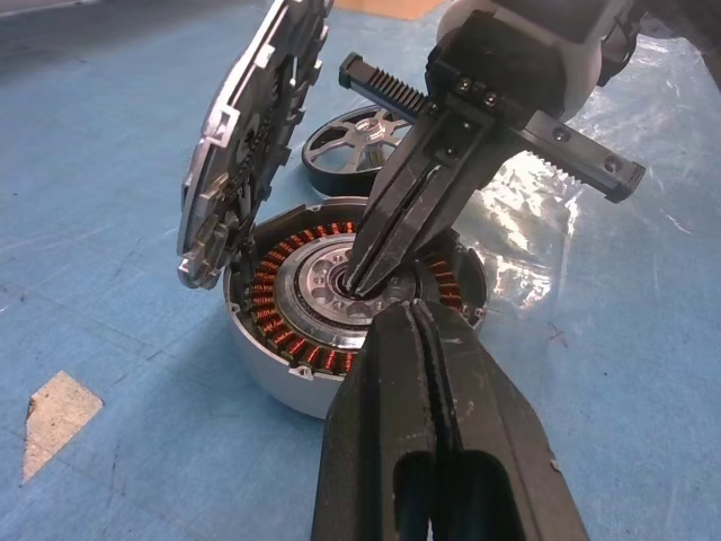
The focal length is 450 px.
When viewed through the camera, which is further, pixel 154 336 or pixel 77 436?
pixel 154 336

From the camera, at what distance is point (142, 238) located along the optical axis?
0.219 meters

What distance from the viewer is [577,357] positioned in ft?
0.576

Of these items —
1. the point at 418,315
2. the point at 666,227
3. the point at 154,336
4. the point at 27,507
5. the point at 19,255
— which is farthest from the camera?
the point at 666,227

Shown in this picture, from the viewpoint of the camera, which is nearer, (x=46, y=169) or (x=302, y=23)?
(x=302, y=23)

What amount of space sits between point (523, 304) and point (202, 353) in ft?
0.452

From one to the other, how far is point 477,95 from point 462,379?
0.110 meters

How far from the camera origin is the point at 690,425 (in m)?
0.155

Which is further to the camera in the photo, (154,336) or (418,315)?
(154,336)

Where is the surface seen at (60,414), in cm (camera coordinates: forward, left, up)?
(14.9, 10.2, -4.9)

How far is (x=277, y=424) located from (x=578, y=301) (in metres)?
0.143

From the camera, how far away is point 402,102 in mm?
168

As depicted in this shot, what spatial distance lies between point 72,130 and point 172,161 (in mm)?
84

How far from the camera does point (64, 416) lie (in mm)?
149

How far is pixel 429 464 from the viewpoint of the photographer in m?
0.060

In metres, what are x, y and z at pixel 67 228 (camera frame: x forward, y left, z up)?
(0.220, 0.147, 0.023)

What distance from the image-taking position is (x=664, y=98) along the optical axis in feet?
1.331

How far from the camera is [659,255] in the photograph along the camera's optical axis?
22.9cm

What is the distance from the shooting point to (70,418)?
14.8 centimetres

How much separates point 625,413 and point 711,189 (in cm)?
21.4

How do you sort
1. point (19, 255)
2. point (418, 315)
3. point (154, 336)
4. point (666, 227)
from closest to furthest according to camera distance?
point (418, 315)
point (154, 336)
point (19, 255)
point (666, 227)

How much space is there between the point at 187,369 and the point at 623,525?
15.3cm

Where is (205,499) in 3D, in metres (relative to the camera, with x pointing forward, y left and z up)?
(0.131, 0.046, -0.068)
